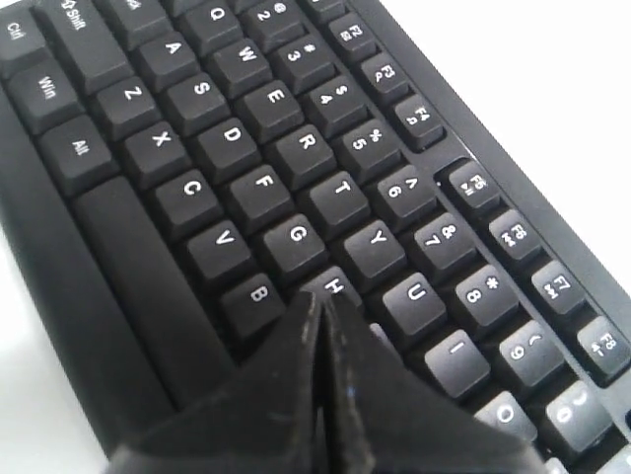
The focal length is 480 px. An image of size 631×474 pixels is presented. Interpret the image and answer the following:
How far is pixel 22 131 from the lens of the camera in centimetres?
14.9

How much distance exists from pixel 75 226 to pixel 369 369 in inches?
3.99

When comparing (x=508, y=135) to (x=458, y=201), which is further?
(x=508, y=135)

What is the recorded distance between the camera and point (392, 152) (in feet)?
0.497

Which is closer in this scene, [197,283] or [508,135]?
[197,283]

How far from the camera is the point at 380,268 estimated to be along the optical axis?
139 millimetres

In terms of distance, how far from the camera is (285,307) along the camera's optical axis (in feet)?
0.438

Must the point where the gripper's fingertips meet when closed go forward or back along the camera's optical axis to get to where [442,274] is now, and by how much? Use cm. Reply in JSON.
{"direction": "forward", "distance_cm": 2.0}

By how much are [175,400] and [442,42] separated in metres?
0.163

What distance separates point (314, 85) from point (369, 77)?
0.060 ft

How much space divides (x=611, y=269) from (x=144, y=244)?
0.511 feet

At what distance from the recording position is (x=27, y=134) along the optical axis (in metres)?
0.150

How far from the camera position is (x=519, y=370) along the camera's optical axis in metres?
0.130

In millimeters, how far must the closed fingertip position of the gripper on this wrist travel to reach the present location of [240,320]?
25

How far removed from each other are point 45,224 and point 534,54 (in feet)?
0.633

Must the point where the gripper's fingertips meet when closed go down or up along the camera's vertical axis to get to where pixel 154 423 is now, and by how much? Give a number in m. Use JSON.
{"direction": "down", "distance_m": 0.019}

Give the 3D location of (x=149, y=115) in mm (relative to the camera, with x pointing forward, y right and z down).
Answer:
(151, -51, -32)

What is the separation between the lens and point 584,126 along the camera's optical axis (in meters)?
0.195

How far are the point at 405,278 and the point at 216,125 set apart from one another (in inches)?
2.90

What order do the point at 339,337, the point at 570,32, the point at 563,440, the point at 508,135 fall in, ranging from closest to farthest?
the point at 339,337 → the point at 563,440 → the point at 508,135 → the point at 570,32

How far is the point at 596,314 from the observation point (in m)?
0.139

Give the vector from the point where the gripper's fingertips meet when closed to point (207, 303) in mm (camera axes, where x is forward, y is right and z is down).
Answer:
(14, -31, -10)

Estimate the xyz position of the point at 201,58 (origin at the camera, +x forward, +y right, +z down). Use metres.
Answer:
(0.161, -0.037, -0.052)

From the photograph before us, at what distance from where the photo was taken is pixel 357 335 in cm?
9.2

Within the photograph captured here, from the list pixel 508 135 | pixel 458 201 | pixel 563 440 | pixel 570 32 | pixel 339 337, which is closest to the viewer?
pixel 339 337

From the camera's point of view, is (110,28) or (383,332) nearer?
(383,332)

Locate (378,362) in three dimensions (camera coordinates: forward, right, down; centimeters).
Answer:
(8.2, 1.1, 2.4)
